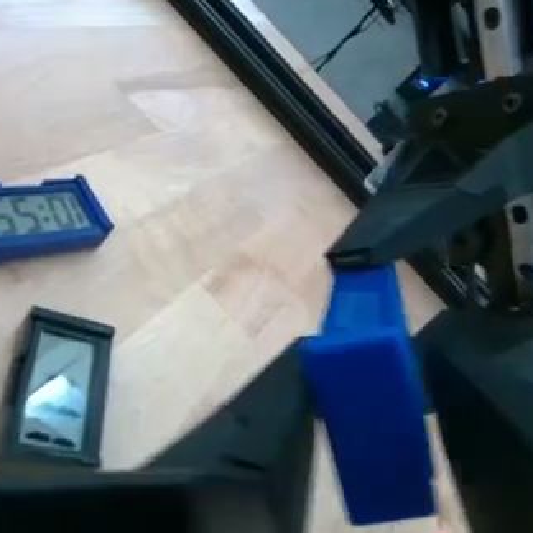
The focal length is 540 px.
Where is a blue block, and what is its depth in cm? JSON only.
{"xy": [367, 395], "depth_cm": 8.5}
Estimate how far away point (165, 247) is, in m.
0.302
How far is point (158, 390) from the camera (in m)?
0.246
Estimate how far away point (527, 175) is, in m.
0.143
